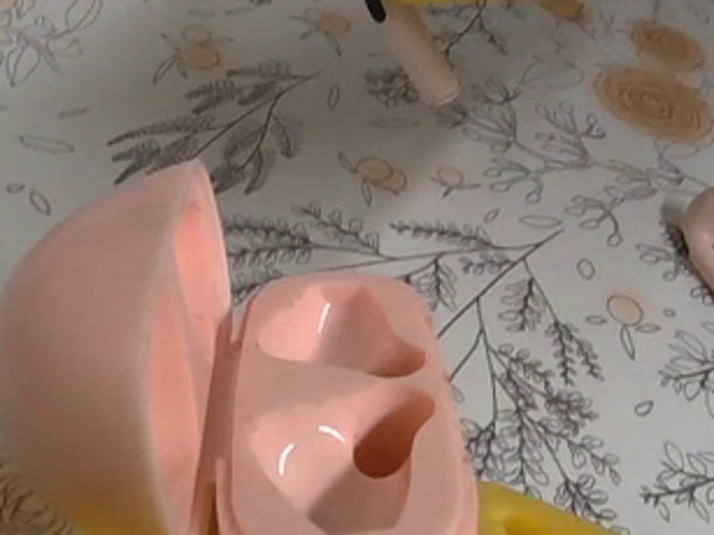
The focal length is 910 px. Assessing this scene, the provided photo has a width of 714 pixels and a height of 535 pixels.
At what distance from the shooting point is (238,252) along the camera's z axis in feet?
0.658

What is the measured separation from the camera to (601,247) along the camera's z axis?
0.230m

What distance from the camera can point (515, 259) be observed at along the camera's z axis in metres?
0.220

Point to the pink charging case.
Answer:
(350, 517)

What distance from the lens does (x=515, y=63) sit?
28.2 centimetres

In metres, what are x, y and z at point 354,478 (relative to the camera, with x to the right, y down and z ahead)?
(0.000, 0.018, 0.080)

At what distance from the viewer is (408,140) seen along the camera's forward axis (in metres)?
0.243

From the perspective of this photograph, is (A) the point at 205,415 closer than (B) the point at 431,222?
Yes

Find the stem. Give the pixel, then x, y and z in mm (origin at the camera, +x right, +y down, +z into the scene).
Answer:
(424, 63), at (10, -31, 137)

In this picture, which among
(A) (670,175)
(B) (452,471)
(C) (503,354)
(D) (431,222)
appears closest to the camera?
(B) (452,471)

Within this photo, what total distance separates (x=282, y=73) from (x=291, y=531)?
0.198 m

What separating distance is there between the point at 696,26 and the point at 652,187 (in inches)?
4.26

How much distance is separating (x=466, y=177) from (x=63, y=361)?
0.184 m

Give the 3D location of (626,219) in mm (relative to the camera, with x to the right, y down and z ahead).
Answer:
(71, -13, 241)

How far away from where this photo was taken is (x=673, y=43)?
1.036ft

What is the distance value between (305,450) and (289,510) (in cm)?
1.0

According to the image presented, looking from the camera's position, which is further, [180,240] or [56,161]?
[56,161]

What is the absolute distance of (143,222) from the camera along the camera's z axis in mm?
76

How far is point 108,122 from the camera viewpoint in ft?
0.722
